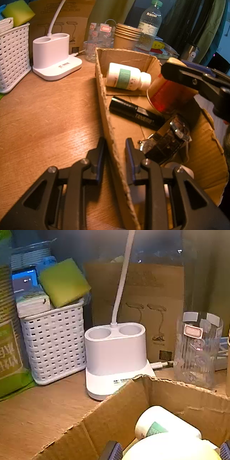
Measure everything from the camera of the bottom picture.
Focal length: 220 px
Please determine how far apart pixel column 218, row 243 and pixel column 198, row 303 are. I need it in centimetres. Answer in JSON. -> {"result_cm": 13.2}
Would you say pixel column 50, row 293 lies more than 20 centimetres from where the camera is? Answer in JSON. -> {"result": true}
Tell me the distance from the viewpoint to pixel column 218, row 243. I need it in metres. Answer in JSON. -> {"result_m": 0.351}
